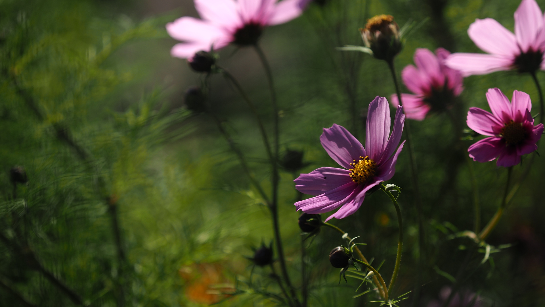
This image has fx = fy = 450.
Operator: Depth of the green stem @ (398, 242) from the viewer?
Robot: Approximately 0.190 m.
